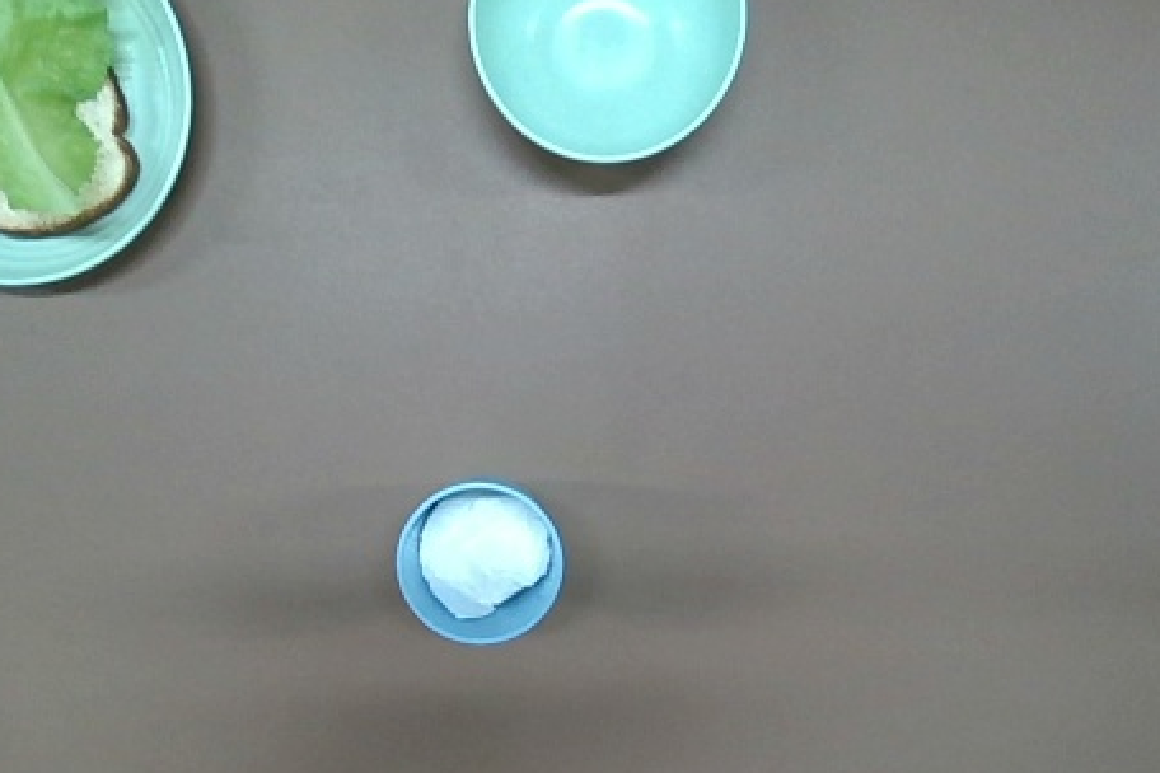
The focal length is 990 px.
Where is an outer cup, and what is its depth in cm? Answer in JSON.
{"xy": [525, 611], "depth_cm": 50.3}
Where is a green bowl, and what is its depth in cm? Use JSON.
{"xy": [609, 8], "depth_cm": 51.7}
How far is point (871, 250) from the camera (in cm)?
54.9
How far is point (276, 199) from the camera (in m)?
0.539
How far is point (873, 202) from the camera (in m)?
0.545
